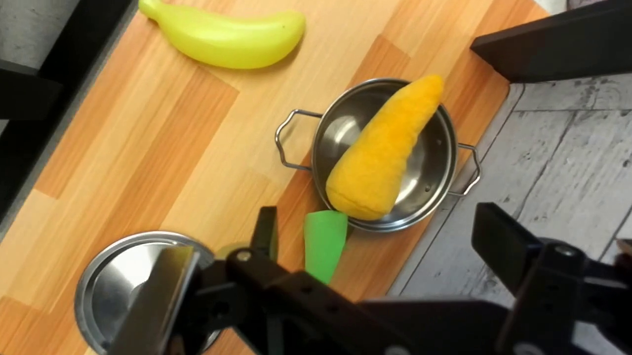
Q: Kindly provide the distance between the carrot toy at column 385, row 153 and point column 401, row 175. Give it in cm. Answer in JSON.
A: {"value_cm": 1.9}
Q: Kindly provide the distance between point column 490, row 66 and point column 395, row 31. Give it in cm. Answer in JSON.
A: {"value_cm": 8.0}
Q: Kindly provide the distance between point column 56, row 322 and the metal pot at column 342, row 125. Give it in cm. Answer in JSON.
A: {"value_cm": 23.1}
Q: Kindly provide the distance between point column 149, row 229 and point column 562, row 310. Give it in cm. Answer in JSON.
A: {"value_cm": 23.2}
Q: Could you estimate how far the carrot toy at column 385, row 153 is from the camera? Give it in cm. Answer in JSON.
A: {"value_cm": 21.0}
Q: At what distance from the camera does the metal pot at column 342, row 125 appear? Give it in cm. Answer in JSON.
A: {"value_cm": 24.9}
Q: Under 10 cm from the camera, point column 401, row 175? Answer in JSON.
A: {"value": false}
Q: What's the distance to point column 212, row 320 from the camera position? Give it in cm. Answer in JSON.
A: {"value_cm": 10.1}
